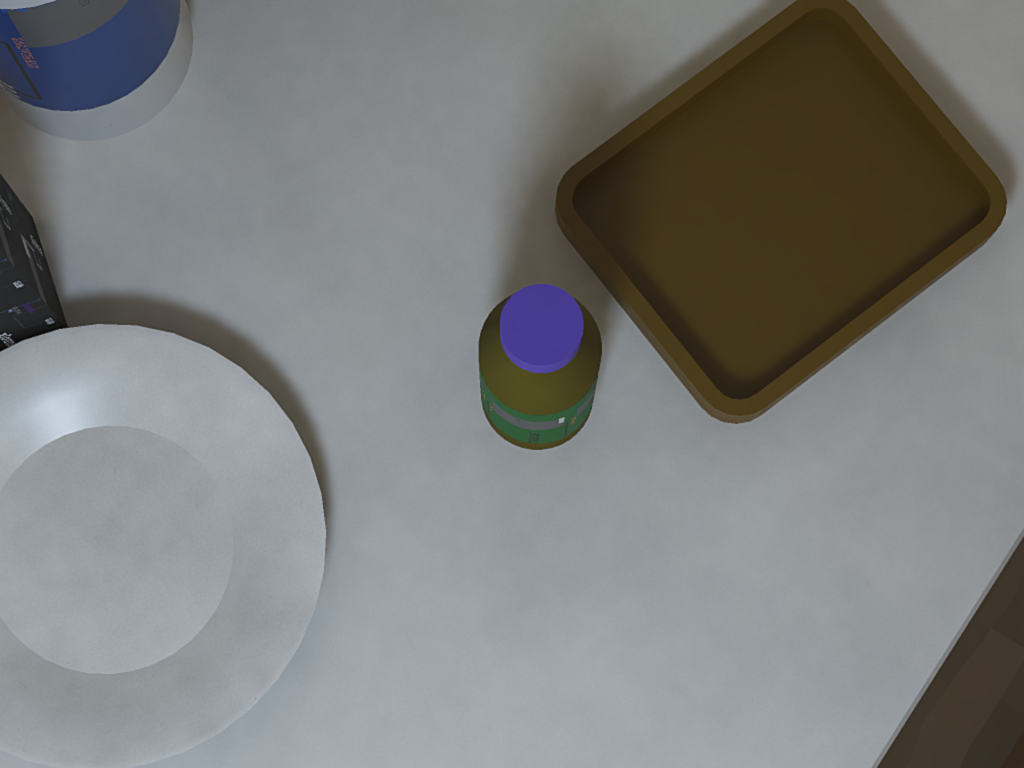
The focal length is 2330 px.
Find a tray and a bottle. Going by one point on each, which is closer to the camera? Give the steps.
Tray: pixel (779, 207), depth ≈ 97.1 cm
Bottle: pixel (539, 367), depth ≈ 83.3 cm
Comparison: 83.3 < 97.1
Closer: bottle
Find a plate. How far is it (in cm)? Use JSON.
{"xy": [144, 545], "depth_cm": 94.2}
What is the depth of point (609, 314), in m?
0.965
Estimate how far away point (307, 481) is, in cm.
93.0
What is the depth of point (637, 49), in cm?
98.8
